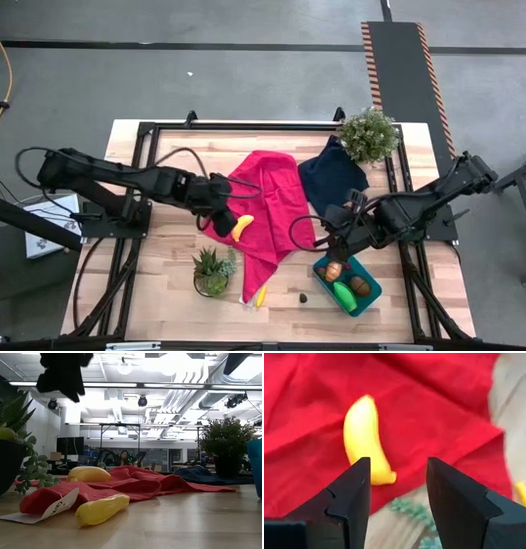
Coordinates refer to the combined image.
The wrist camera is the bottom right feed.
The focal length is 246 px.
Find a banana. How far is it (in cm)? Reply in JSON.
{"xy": [366, 436], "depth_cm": 24.8}
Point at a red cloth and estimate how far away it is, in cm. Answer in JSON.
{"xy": [326, 373], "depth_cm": 26.7}
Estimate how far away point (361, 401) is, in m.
0.261
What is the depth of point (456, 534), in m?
0.076
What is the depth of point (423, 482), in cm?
28.4
